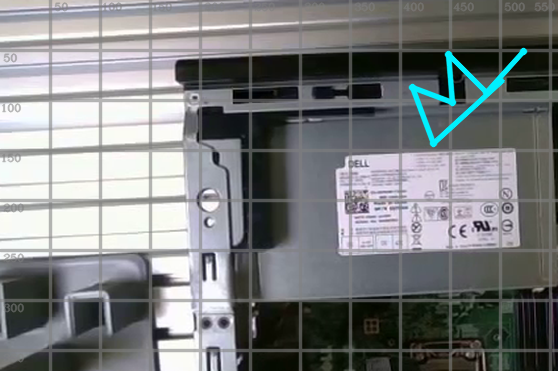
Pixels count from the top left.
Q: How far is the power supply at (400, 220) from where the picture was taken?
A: 8.8 in
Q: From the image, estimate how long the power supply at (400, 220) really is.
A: 4.8 in
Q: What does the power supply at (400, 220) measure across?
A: 3.0 in
